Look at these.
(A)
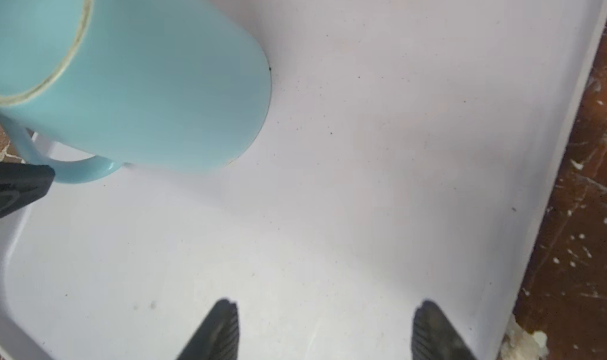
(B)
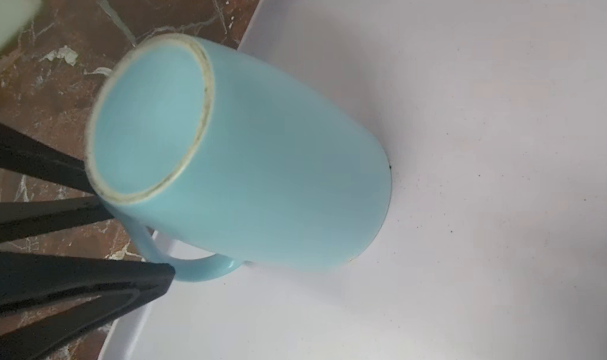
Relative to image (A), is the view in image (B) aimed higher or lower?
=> higher
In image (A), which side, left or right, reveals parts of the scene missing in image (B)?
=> right
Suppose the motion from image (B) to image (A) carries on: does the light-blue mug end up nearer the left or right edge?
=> left
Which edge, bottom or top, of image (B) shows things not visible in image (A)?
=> top
